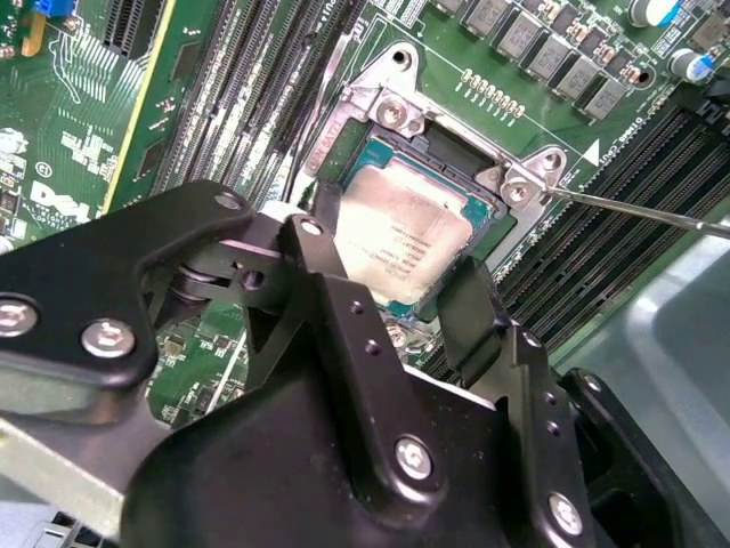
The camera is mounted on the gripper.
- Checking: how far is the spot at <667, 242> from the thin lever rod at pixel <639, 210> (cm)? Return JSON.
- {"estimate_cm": 5.7}
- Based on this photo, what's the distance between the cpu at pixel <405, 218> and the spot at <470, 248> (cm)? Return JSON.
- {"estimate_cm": 2.7}
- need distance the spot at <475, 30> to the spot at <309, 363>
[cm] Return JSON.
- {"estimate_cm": 9.7}
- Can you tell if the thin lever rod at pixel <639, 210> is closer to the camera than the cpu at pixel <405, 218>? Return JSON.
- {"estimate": true}
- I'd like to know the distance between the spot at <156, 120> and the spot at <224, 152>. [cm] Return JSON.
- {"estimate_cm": 2.5}
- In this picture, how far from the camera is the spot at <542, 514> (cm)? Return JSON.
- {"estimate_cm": 6.6}
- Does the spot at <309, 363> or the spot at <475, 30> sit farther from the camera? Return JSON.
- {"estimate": "spot at <475, 30>"}
